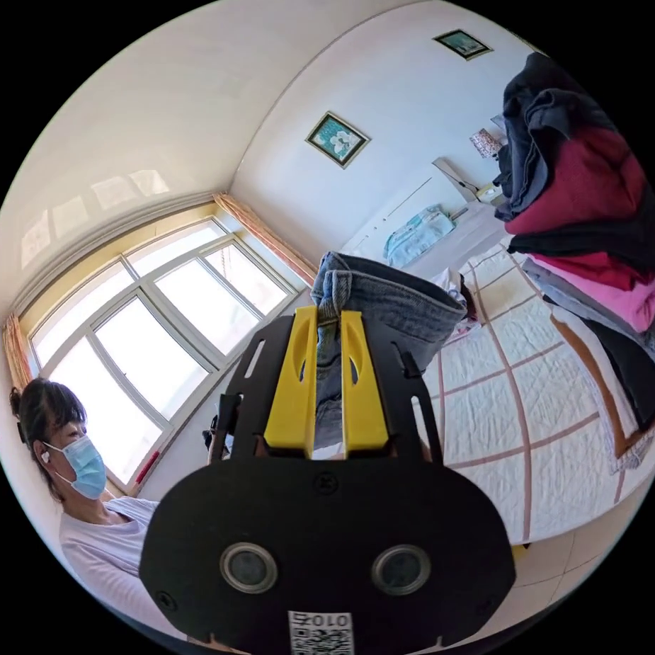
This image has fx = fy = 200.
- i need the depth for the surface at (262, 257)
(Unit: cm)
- 262 cm.
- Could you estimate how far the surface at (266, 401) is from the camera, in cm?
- 7 cm.
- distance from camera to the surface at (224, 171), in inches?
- 78 in.
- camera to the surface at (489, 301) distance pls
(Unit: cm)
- 56 cm.
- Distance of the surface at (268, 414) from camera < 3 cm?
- No.
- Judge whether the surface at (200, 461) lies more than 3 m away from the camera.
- No.
